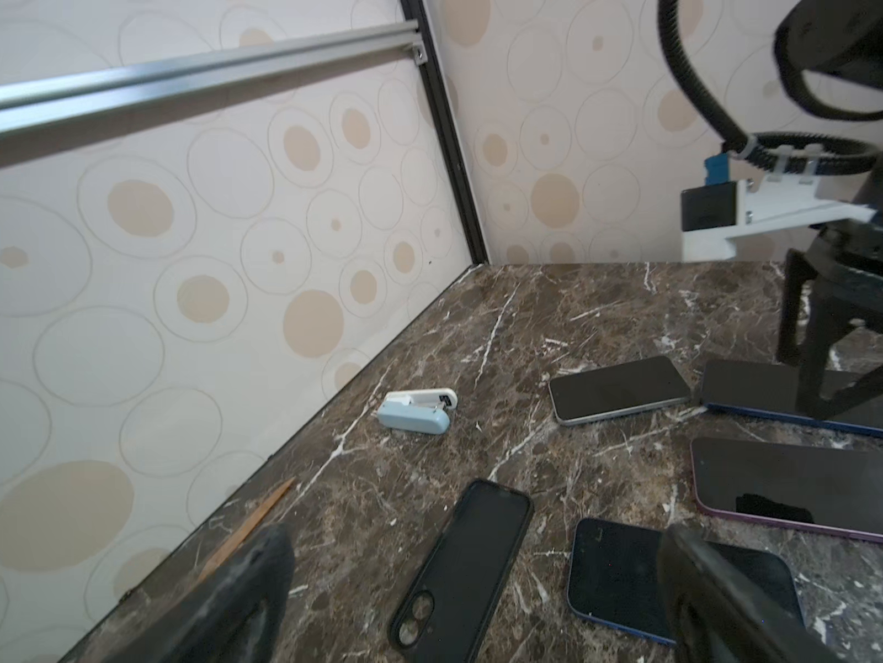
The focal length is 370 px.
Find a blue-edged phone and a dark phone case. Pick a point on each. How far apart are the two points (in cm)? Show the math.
Blue-edged phone: at (614, 590), depth ≈ 27.5 cm
Dark phone case: at (448, 641), depth ≈ 28.7 cm
Difference in the image plane ≈ 13.1 cm
Depth difference = 28.7 - 27.5 = 1.2 cm
Straight-line distance = √(difference in the image plane² + depth difference²) = √(13.1² + 1.2²) = 13.2 cm
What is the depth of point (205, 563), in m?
0.408
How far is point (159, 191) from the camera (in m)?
0.431
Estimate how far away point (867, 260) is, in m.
0.184
